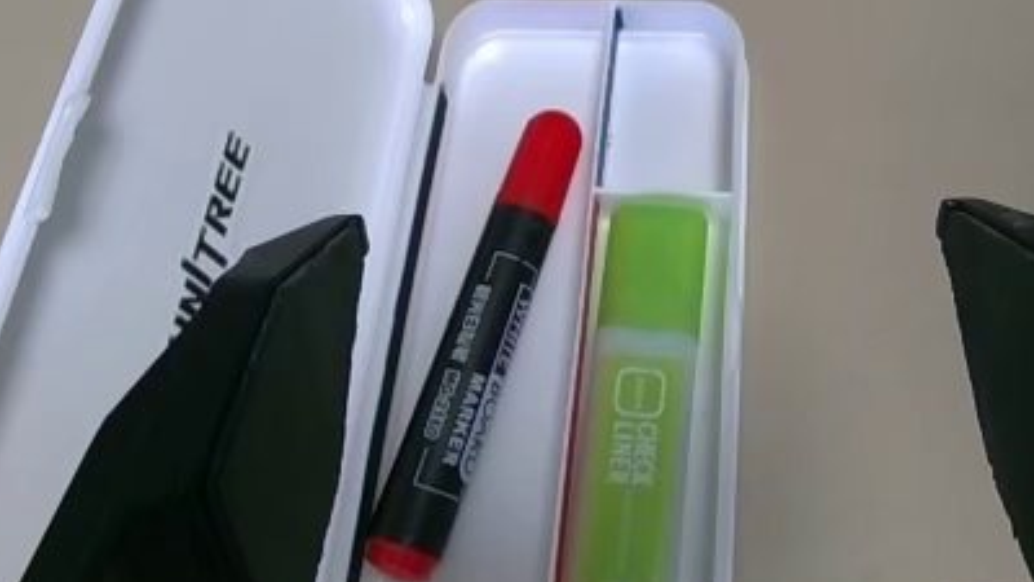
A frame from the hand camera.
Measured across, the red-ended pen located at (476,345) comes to 1.7 centimeters.
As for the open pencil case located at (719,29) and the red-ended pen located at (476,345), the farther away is the open pencil case.
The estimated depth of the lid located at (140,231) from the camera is 21.3 centimeters.
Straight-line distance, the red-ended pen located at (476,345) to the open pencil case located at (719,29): 11.5 centimeters.
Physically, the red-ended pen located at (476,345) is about 12.5 centimeters in length.
